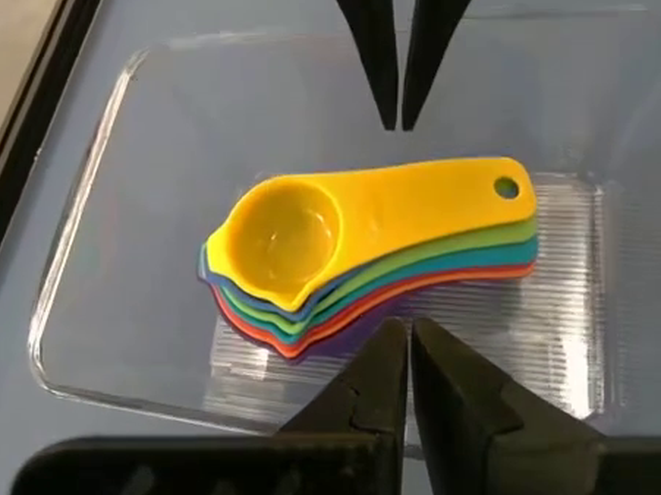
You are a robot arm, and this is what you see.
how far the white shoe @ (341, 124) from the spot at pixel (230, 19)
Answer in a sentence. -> I can't find the white shoe in this picture.
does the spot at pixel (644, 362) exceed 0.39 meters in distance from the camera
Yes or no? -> no
